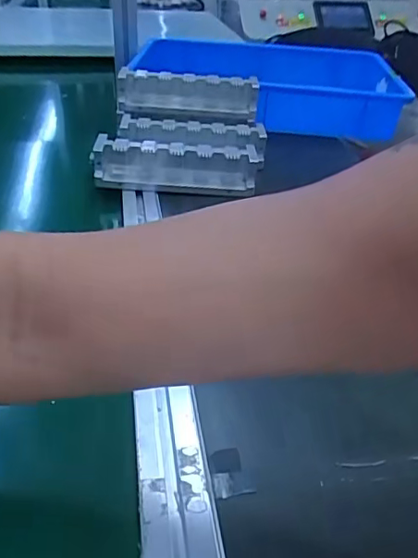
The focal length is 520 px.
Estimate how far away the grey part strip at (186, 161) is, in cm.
61.2
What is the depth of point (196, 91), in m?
0.686
